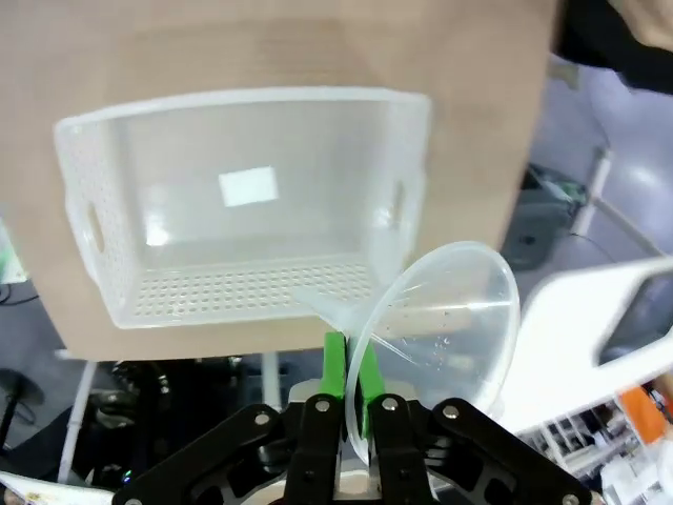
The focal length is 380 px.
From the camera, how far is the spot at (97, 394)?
It's 1576 mm away.
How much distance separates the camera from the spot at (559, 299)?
Somewhere near 577 mm.
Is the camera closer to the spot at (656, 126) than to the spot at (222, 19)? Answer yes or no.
no
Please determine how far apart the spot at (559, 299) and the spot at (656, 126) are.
Approximately 1710 mm.
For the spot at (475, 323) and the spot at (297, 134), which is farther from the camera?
Farther: the spot at (297, 134)
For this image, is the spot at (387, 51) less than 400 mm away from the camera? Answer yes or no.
yes
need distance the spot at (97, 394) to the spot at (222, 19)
About 1949 mm, straight-line.
